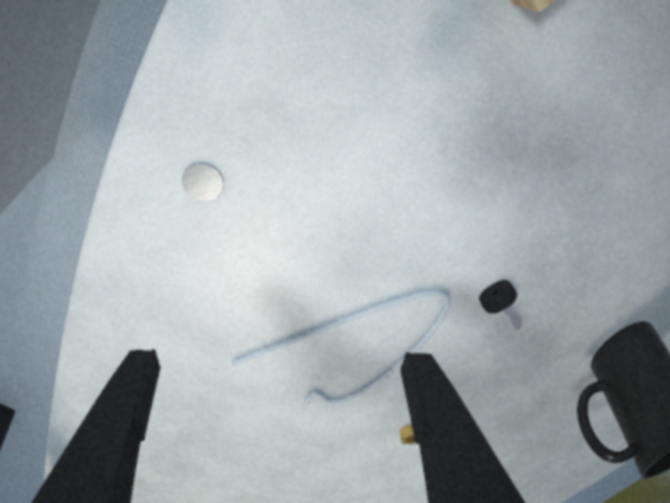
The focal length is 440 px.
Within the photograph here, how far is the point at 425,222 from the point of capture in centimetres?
24.0

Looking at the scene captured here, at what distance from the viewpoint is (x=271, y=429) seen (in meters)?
0.357

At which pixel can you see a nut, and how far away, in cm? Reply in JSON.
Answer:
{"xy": [406, 435], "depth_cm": 36.2}

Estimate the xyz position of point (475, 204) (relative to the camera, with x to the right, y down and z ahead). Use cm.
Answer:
(7.8, -2.6, 23.5)

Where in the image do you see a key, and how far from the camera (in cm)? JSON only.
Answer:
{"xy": [500, 301], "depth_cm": 27.7}

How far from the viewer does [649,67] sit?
188 millimetres

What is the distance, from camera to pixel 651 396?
26.8cm

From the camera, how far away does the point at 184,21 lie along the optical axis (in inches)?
6.49

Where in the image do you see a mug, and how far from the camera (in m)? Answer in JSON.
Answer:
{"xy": [645, 403], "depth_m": 0.269}

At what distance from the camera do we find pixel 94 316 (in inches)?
10.38

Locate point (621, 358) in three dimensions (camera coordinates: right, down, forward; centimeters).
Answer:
(23.9, 8.7, 30.6)

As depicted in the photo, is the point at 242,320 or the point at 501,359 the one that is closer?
the point at 242,320

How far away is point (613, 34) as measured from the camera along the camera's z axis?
178 mm

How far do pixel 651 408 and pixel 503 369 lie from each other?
129mm

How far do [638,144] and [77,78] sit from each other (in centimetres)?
110.5

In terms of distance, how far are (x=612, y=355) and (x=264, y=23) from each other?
353 mm

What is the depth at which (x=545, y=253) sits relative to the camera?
0.261 m

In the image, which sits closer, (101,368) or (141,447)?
(101,368)

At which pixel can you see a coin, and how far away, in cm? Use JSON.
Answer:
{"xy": [203, 180], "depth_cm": 21.1}

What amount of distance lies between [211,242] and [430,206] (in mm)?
121

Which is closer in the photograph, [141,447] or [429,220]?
[429,220]
